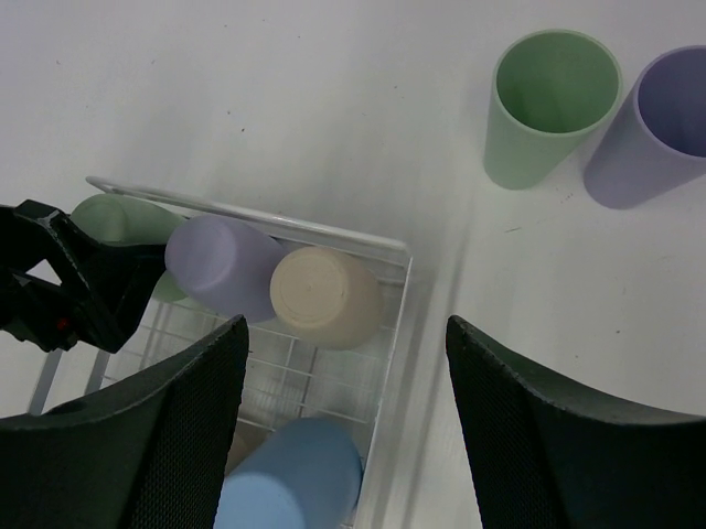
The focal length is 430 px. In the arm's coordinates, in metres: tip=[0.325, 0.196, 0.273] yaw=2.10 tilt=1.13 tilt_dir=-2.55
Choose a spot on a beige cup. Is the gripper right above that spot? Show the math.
Beige cup: at (327, 297)
Spot straight below the gripper: (388, 359)
Gap right in the picture ≈ -0.028 m
Gap up in the picture ≈ 0.031 m
Picture right, in the arm's axes = (cos(yaw), sin(yaw)) = (cos(2.10), sin(2.10)) = (-0.505, 0.863)
Picture up, in the arm's axes = (-sin(yaw), cos(yaw)) = (-0.863, -0.505)
Move = gap right · picture right + gap up · picture up = -0.028 · (-0.505, 0.863) + 0.031 · (-0.863, -0.505) = (-0.013, -0.040) m
Goal = tip + move = (0.325, 0.196) + (-0.013, -0.040) = (0.312, 0.156) m
Length of the move = √((-0.013)² + (-0.040)²) = 0.042 m
Lined up (within 0.02 m)? 0.042 ≥ 0.02, so no
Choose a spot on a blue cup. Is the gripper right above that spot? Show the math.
Blue cup: at (300, 482)
Spot straight below the gripper: (388, 359)
Gap right in the picture ≈ -0.040 m
Gap up in the picture ≈ -0.070 m
Picture right, in the arm's axes = (cos(yaw), sin(yaw)) = (cos(2.10), sin(2.10)) = (-0.505, 0.863)
Picture up, in the arm's axes = (-sin(yaw), cos(yaw)) = (-0.863, -0.505)
Move = gap right · picture right + gap up · picture up = -0.040 · (-0.505, 0.863) + (-0.070) · (-0.863, -0.505) = (0.081, 0.001) m
Goal = tip + move = (0.325, 0.196) + (0.081, 0.001) = (0.406, 0.197) m
Length of the move = √(0.081² + 0.001²) = 0.081 m
Lined up (within 0.02 m)? 0.081 ≥ 0.02, so no
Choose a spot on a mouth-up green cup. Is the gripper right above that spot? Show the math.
Mouth-up green cup: at (557, 82)
Spot straight below the gripper: (388, 359)
Gap right in the picture ≈ 0.151 m
Gap up in the picture ≈ 0.216 m
Picture right, in the arm's axes = (cos(yaw), sin(yaw)) = (cos(2.10), sin(2.10)) = (-0.505, 0.863)
Picture up, in the arm's axes = (-sin(yaw), cos(yaw)) = (-0.863, -0.505)
Move = gap right · picture right + gap up · picture up = 0.151 · (-0.505, 0.863) + 0.216 · (-0.863, -0.505) = (-0.263, 0.021) m
Goal = tip + move = (0.325, 0.196) + (-0.263, 0.021) = (0.062, 0.217) m
Length of the move = √((-0.263)² + 0.021²) = 0.264 m
Lined up (within 0.02 m)? 0.264 ≥ 0.02, so no
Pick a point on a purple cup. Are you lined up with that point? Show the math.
Purple cup: at (651, 151)
Spot straight below the gripper: (388, 359)
Gap right in the picture ≈ 0.191 m
Gap up in the picture ≈ 0.130 m
Picture right, in the arm's axes = (cos(yaw), sin(yaw)) = (cos(2.10), sin(2.10)) = (-0.505, 0.863)
Picture up, in the arm's axes = (-sin(yaw), cos(yaw)) = (-0.863, -0.505)
Move = gap right · picture right + gap up · picture up = 0.191 · (-0.505, 0.863) + 0.130 · (-0.863, -0.505) = (-0.209, 0.099) m
Goal = tip + move = (0.325, 0.196) + (-0.209, 0.099) = (0.116, 0.295) m
Length of the move = √((-0.209)² + 0.099²) = 0.231 m
Lined up (within 0.02 m)? 0.231 ≥ 0.02, so no
